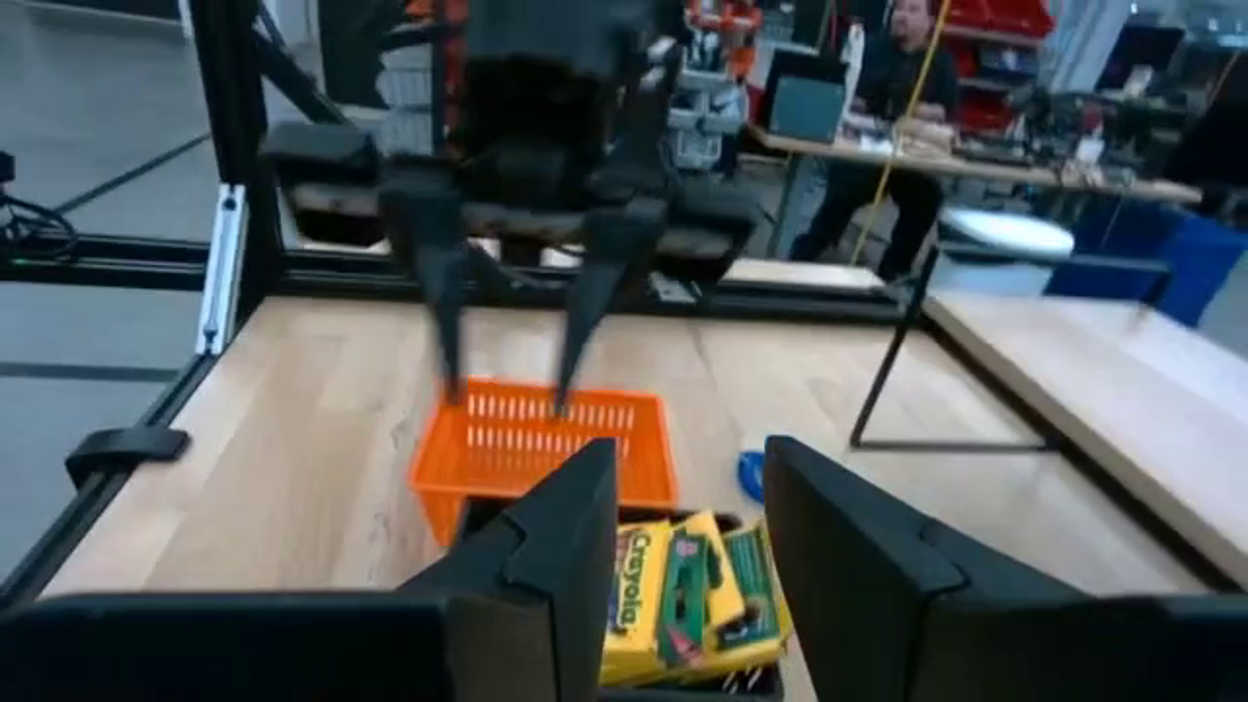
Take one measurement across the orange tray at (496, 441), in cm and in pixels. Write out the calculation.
True size ≈ 16.6 cm
Opposite edges: (409, 470), (665, 427)
Size in pixels = √((665 - 409)² + (470 - 427)²) = 260 px
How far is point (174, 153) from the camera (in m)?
3.04
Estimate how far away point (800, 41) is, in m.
2.17
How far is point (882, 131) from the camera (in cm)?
234.7
